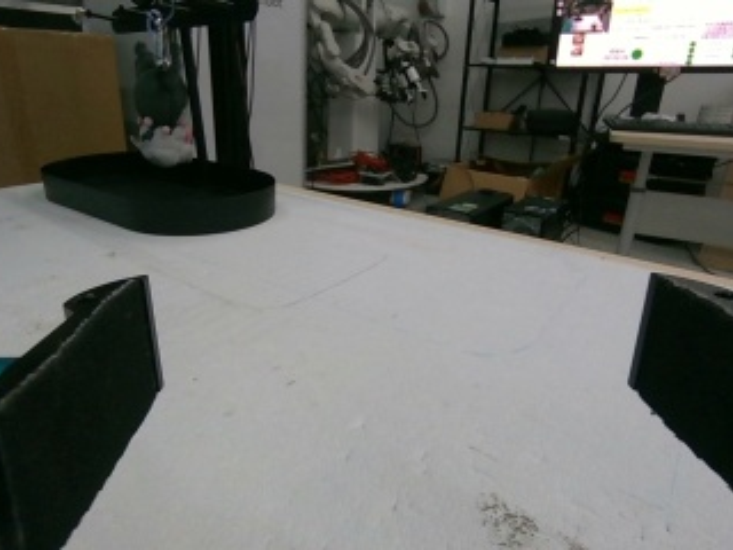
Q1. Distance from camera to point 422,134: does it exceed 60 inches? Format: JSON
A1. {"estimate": true}

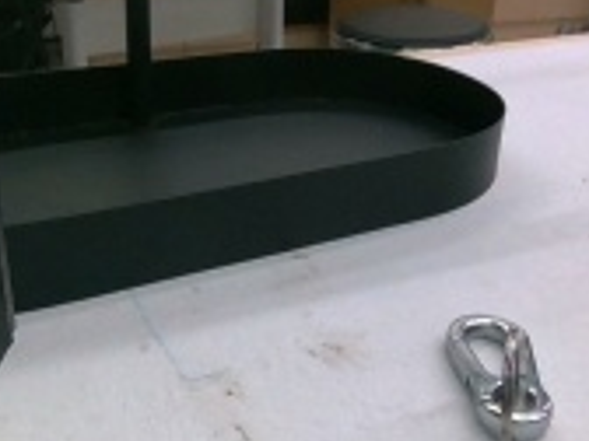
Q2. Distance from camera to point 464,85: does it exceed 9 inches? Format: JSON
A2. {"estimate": true}

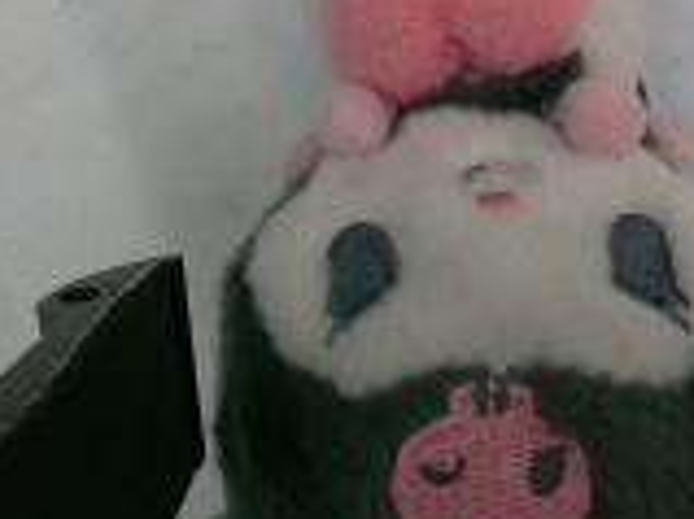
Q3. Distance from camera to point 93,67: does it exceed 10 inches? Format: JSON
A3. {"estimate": false}

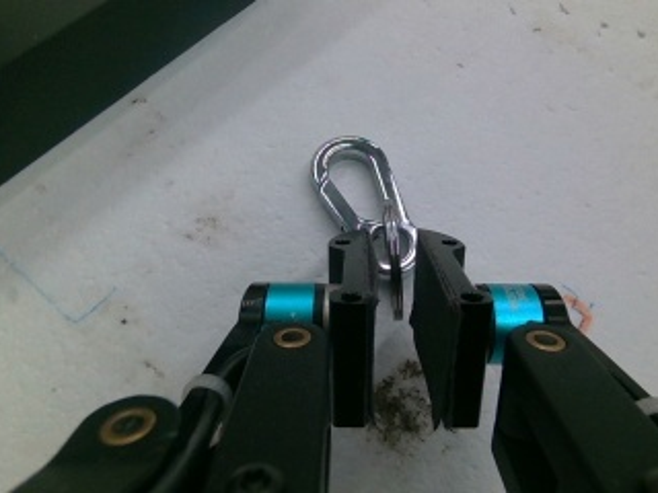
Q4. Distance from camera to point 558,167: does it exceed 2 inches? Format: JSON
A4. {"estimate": true}

